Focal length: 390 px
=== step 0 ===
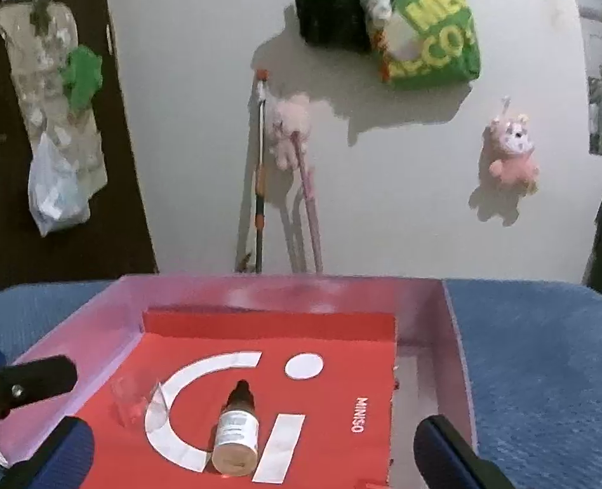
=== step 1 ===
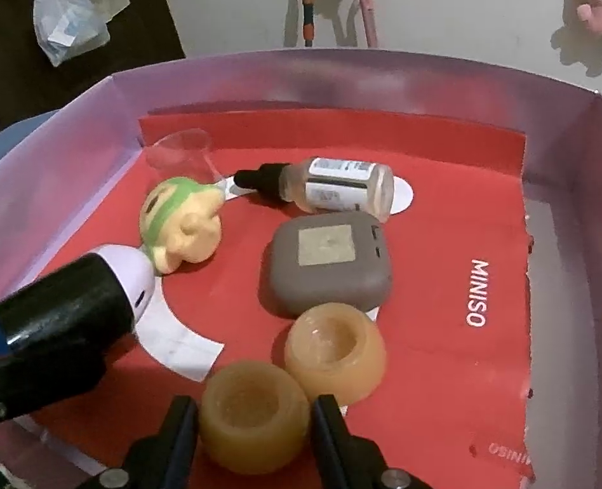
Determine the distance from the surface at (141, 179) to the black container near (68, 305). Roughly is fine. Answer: 16 centimeters.
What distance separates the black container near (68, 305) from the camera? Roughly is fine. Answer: 11 centimeters.
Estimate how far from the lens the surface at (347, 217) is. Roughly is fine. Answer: 17 centimeters.
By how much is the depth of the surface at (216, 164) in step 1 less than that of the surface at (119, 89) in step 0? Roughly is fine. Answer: 115 centimeters.
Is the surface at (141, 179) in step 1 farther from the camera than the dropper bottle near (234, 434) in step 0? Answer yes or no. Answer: Yes.
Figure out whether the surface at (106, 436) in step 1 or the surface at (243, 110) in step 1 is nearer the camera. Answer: The surface at (106, 436) in step 1.
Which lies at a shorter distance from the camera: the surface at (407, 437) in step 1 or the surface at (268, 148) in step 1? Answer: The surface at (407, 437) in step 1.
